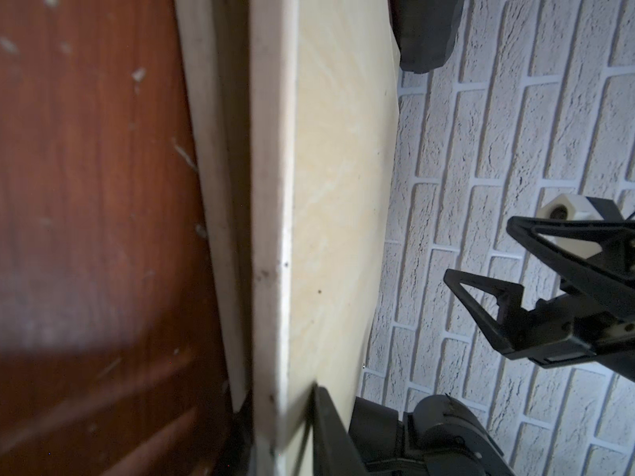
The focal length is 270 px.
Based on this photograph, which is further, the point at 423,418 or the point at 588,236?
the point at 423,418

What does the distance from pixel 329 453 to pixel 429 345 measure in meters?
0.505

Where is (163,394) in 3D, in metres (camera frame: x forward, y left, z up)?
(0.066, 0.041, -0.039)

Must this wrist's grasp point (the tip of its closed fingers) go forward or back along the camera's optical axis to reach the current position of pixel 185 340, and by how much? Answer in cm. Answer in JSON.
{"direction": "back", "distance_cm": 2.2}

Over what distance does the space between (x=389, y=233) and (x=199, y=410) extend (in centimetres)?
46.6

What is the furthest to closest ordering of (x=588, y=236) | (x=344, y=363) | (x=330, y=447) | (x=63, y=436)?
(x=588, y=236)
(x=344, y=363)
(x=330, y=447)
(x=63, y=436)

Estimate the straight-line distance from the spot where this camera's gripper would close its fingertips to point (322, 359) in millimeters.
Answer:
19

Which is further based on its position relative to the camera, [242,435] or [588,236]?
[588,236]

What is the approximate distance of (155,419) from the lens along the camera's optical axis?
64mm

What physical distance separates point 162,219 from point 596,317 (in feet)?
0.951

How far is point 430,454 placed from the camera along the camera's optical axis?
0.711 ft

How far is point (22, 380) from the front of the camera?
0.122 feet

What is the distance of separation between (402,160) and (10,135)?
1.693 ft

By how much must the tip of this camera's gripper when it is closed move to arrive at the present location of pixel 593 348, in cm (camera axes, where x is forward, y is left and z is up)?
(11.9, -20.6, -2.1)

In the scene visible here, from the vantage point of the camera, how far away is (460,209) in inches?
18.85

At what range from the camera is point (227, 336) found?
7.9 centimetres

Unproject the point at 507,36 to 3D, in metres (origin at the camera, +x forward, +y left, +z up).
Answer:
(0.451, -0.286, 0.288)

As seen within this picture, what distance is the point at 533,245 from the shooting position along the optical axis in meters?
0.201

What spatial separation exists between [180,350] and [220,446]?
0.165 feet

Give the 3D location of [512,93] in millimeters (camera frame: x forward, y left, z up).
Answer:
(453, -296, 207)

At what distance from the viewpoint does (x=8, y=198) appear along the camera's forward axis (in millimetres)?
34

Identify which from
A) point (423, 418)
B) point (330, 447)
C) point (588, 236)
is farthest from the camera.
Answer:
point (423, 418)

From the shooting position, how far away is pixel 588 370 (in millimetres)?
450

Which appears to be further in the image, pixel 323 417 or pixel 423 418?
pixel 423 418

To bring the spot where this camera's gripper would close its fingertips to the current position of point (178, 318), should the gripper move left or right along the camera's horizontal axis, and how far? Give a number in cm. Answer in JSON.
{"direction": "left", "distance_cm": 2.7}

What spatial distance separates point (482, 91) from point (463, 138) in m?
0.070

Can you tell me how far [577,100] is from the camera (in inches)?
17.02
